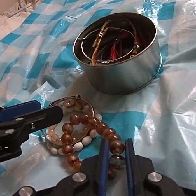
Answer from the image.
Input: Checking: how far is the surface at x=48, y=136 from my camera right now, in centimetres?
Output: about 18.5 cm
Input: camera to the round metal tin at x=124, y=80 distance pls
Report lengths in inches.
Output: about 6.9 in
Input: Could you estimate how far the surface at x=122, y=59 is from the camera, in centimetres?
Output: about 18.9 cm
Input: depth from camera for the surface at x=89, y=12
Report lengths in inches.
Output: about 13.7 in
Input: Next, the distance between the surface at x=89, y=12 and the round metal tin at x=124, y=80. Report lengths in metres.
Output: about 0.246 m
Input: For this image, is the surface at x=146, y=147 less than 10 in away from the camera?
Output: yes
